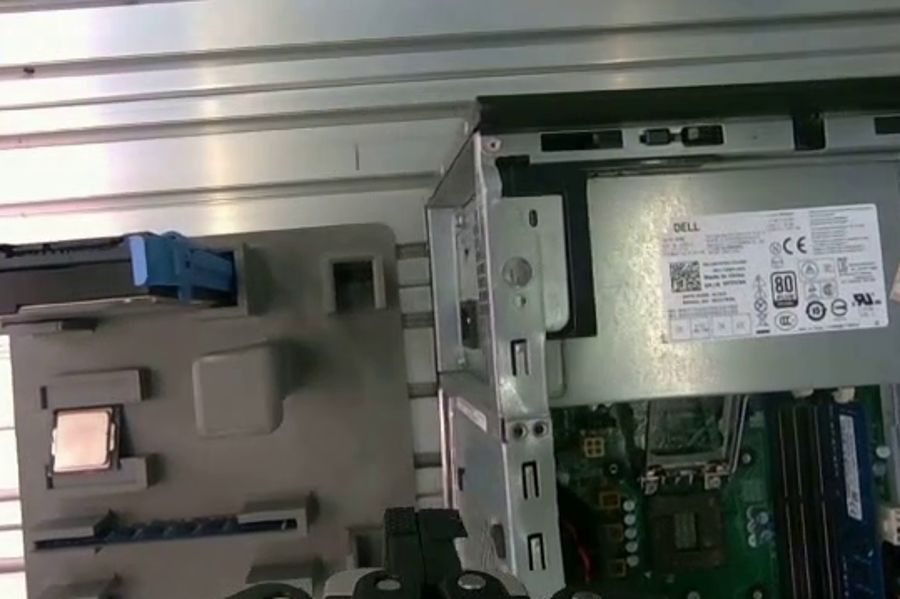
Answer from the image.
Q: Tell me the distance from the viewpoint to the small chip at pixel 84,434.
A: 35.6 centimeters, roughly.
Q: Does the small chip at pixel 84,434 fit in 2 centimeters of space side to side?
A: no
